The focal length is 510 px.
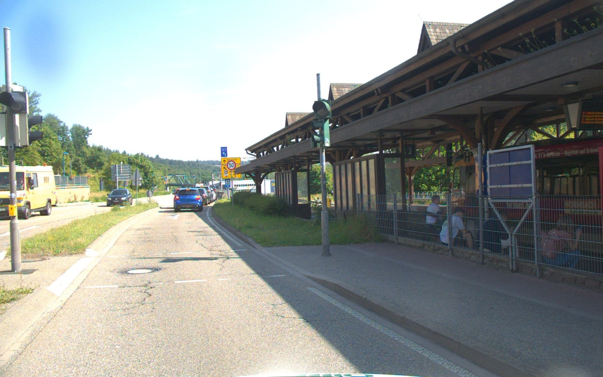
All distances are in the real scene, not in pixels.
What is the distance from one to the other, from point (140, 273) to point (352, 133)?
7.73 meters

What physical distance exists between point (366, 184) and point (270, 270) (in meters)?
6.61

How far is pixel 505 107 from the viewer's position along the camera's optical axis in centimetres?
1092

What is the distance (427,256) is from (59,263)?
7.72 meters

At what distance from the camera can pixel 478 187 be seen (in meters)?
9.42

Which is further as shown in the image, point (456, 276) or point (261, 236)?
point (261, 236)

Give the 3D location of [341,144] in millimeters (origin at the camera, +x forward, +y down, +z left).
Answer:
(18481, -1406, -1290)

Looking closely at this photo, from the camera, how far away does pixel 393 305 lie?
5.99 m

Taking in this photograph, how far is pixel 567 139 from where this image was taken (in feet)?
69.7

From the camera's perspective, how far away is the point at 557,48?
7234 millimetres

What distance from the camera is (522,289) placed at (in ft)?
23.5

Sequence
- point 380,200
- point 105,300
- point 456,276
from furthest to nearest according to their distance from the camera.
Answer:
point 380,200 > point 456,276 > point 105,300

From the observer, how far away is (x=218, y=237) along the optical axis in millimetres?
15711

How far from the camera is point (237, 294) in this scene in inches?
290

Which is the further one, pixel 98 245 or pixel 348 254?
pixel 98 245

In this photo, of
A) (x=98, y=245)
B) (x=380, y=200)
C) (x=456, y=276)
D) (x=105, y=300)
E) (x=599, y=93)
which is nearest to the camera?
(x=105, y=300)

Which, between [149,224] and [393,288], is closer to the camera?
[393,288]

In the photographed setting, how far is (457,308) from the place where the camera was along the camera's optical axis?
19.4ft

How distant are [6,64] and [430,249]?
919cm

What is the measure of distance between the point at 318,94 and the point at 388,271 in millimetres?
4197

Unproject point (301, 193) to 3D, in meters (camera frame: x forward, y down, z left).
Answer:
(24.36, 0.36, 0.24)

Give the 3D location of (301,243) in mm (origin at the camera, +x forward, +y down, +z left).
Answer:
(13127, 1438, 124)

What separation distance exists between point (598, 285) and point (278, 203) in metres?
16.9
